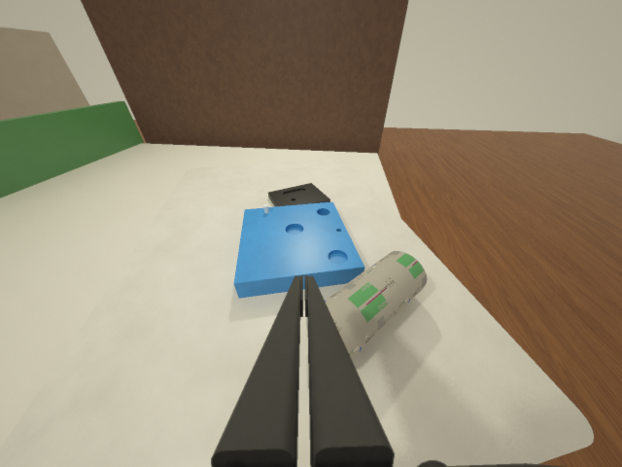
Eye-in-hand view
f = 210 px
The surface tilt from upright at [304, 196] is 87°.
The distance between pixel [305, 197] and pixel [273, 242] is 15.9 centimetres.
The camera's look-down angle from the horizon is 39°.
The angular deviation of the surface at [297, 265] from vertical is 90°.
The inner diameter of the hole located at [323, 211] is 2.2 centimetres.
